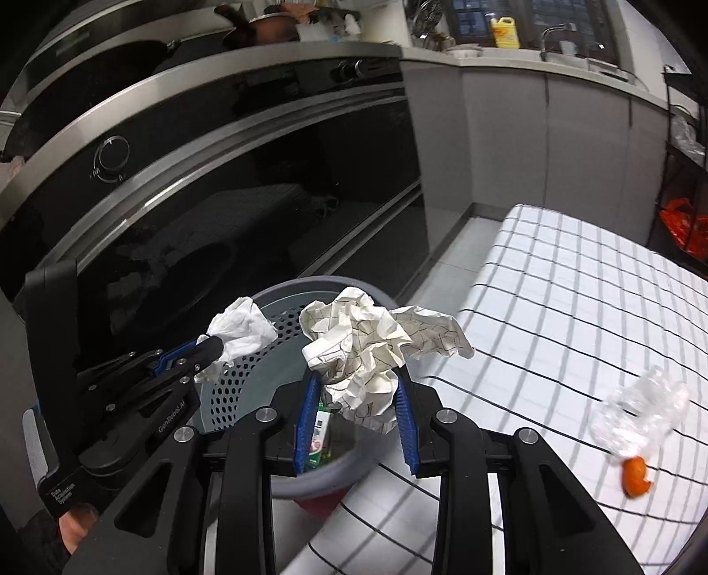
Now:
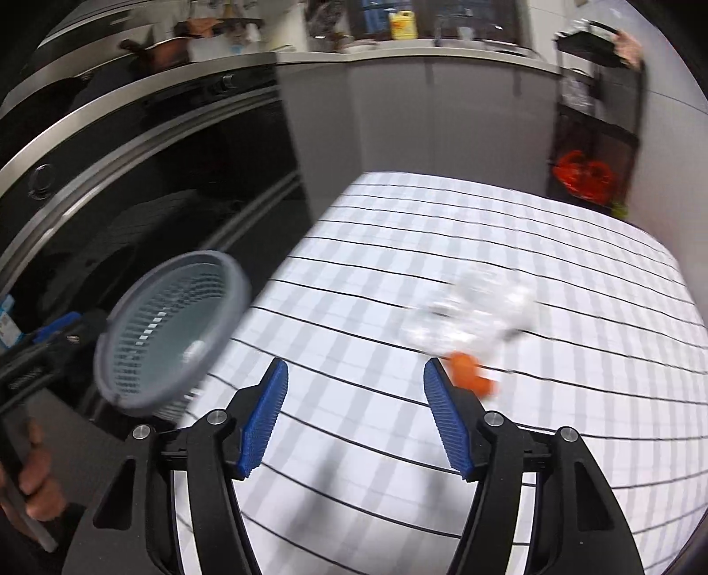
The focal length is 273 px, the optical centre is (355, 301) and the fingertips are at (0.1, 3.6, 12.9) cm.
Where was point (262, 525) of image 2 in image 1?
out of view
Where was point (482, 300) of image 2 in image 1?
[658, 402]
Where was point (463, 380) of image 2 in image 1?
[636, 483]
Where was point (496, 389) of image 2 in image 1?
[650, 488]
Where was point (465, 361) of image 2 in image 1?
[641, 465]
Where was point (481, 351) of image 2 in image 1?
[647, 451]
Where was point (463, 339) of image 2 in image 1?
[643, 443]
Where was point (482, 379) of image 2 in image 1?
[647, 482]
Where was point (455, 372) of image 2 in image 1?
[632, 475]
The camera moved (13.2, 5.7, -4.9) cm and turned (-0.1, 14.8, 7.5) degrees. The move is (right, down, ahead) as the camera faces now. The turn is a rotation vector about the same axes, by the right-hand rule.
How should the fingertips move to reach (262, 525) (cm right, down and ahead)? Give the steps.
In image 1: out of view, so can't triangulate
Depth by eye ≈ 13.9 cm
Right of the camera ≈ -6.8 cm
Down from the camera ≈ 16.2 cm
From the fingertips = (right, down, depth) - fingertips = (-6.8, 16.2, 13.9) - (0.1, 3.6, 12.9) = (-6.9, 12.6, 1.0) cm
Between the fingers? no
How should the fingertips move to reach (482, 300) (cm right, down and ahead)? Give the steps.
In image 1: (658, 402)
Lens distortion: too large to triangulate
Depth by eye ≈ 21.7 cm
Right of the camera ≈ 11.0 cm
Down from the camera ≈ -0.1 cm
From the fingertips = (right, down, depth) - fingertips = (11.0, -0.1, 21.7) - (0.1, 3.6, 12.9) = (10.9, -3.7, 8.8) cm
Between the fingers? no
